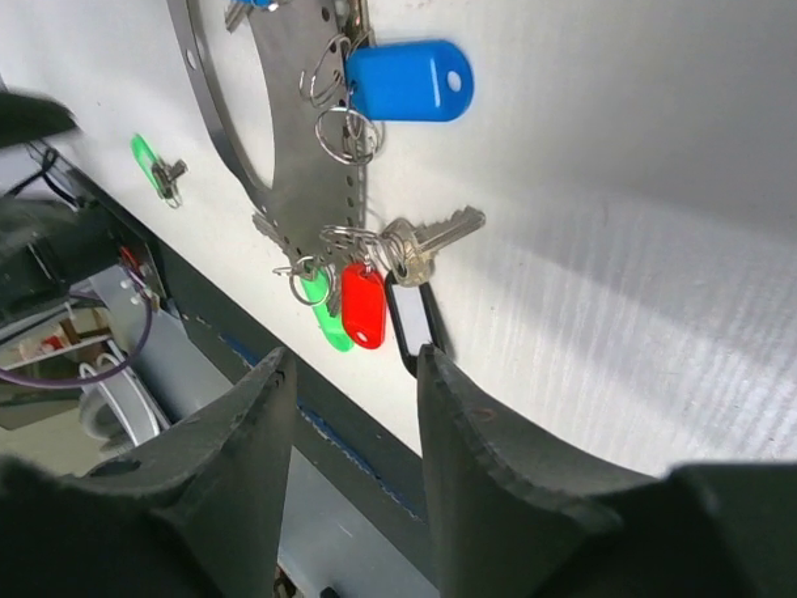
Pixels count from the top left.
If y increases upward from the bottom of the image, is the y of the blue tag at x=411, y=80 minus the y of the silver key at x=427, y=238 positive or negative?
Positive.
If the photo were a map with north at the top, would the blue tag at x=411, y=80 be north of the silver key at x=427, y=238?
Yes.
